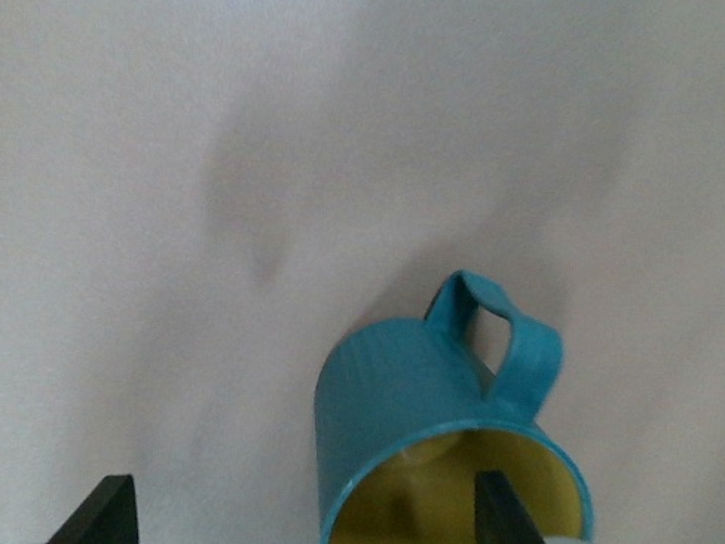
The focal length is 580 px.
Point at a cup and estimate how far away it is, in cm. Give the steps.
Location: (416, 416)
Endpoints: (318, 473), (543, 431)
Size in the image = sqrt((543 - 318)**2 + (473 - 431)**2) = 229 px
True size ~ 6.4 cm
Depth = focal length * true size / size in the image = 580 * 6.4 / 229 = 16.2 cm
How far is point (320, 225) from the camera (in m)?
0.231
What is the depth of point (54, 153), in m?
0.213
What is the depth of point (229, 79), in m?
0.214
